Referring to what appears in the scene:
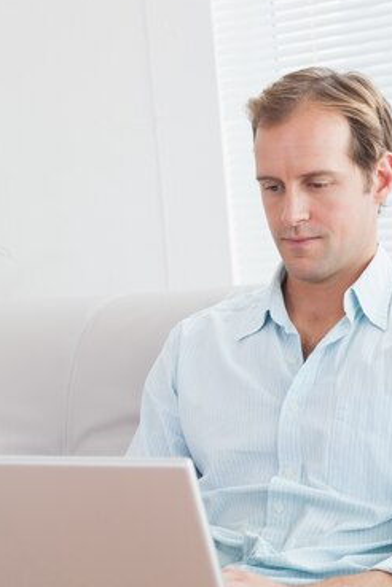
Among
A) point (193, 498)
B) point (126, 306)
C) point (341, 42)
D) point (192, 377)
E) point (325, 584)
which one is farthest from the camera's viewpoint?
point (341, 42)

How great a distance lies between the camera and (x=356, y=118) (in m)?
2.02

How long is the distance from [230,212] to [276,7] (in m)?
0.49

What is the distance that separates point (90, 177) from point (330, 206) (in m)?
1.70

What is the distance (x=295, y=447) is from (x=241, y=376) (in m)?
0.16

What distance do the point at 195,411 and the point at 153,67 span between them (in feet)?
5.24

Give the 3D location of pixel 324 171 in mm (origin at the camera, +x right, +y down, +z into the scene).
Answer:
(178, -170, 1987)

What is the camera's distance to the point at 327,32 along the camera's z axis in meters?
3.29

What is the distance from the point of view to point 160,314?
245 centimetres

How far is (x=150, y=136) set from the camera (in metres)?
3.50

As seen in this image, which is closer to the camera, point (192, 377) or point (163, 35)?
point (192, 377)

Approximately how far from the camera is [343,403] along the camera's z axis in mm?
1898

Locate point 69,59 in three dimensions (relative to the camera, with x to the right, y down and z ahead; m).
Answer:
(-0.32, -0.60, 3.63)

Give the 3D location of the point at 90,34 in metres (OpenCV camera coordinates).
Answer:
(-0.27, -0.65, 3.59)

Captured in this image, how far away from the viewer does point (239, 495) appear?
196 cm

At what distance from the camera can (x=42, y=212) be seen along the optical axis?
3.70 meters

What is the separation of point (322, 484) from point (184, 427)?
28 centimetres

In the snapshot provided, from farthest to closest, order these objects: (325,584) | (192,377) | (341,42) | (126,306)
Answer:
(341,42), (126,306), (192,377), (325,584)

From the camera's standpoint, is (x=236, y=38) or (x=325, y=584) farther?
(x=236, y=38)

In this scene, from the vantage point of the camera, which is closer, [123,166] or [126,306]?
[126,306]

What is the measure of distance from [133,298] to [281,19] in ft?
3.53

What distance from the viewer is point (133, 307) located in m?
2.51

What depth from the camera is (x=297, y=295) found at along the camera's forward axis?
205 cm
